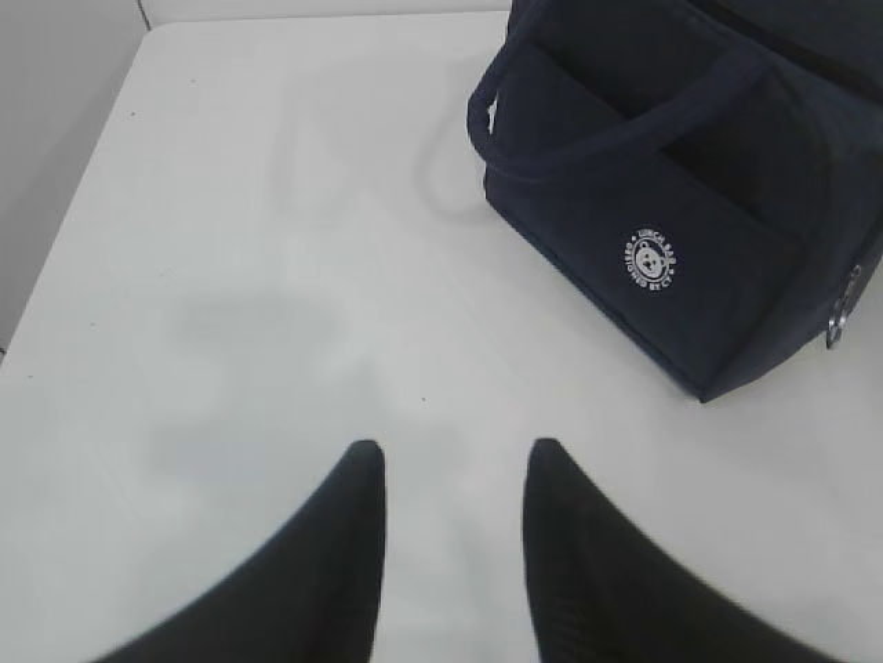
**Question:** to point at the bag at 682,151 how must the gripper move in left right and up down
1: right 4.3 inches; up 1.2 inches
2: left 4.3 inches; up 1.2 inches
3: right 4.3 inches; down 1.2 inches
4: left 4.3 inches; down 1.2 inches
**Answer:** 1: right 4.3 inches; up 1.2 inches

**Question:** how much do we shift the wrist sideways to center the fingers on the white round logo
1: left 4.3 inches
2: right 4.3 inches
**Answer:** 2: right 4.3 inches

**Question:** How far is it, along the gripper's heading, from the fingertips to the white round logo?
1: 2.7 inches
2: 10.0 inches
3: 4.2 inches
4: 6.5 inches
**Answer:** 2: 10.0 inches

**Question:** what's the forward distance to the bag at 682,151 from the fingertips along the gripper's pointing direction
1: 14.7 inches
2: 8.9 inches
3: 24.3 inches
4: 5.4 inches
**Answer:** 2: 8.9 inches

